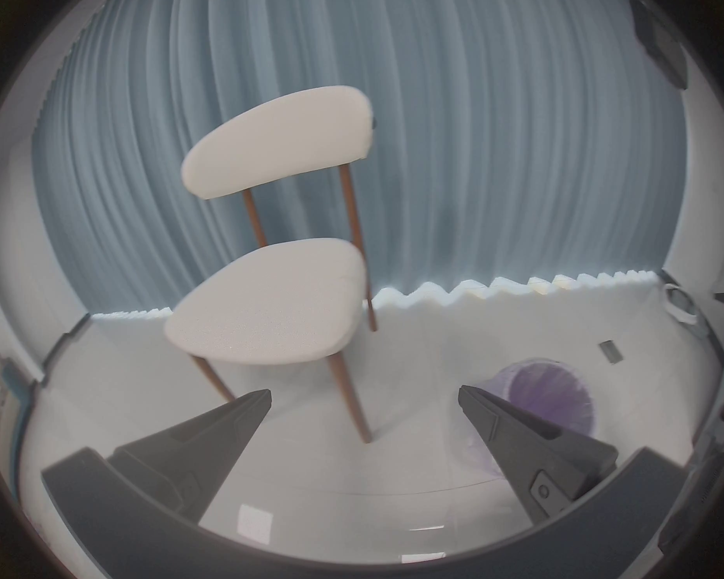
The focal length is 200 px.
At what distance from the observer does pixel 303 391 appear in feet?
2.054

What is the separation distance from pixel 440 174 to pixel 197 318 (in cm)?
83.9

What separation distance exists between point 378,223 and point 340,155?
42.8 cm

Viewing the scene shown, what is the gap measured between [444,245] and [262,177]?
27.56 inches

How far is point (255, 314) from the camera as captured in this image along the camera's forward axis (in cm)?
28.9

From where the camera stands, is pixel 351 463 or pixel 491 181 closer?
pixel 351 463

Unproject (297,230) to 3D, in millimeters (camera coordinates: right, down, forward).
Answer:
(-254, -232, 764)

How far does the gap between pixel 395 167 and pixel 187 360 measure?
4.020ft

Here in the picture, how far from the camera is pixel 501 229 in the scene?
71.5 cm

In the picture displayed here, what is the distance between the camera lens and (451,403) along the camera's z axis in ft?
1.751

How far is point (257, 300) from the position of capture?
0.316 metres

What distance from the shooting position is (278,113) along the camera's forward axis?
32.0 cm

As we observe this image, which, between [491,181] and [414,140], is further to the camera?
[491,181]

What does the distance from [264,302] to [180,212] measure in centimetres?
82.2

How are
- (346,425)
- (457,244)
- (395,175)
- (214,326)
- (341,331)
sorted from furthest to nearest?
(457,244), (395,175), (346,425), (214,326), (341,331)

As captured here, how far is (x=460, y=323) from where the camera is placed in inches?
30.82

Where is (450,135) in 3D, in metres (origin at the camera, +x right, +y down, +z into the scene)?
(0.299, -0.523, 0.550)

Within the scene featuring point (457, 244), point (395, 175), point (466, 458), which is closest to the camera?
point (466, 458)

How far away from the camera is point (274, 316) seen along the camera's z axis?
11.00 inches

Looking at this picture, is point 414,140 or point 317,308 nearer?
point 317,308

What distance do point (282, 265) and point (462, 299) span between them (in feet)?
2.658

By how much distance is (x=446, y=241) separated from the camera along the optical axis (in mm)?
783

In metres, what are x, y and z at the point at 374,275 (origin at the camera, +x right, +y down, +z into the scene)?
(0.055, -0.061, 0.887)
